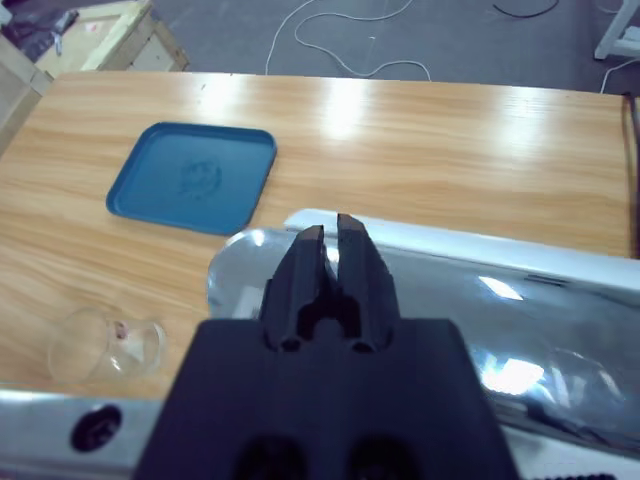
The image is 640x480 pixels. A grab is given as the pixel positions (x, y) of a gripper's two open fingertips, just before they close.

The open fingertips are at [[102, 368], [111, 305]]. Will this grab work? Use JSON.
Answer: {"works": false, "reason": "finger_hits_object"}

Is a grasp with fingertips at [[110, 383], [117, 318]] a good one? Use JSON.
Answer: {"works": true}

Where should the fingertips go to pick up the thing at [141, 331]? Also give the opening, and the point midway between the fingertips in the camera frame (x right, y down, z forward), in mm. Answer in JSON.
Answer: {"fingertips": [[114, 390], [117, 312]], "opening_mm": 86, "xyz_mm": [-239, 109, 332]}

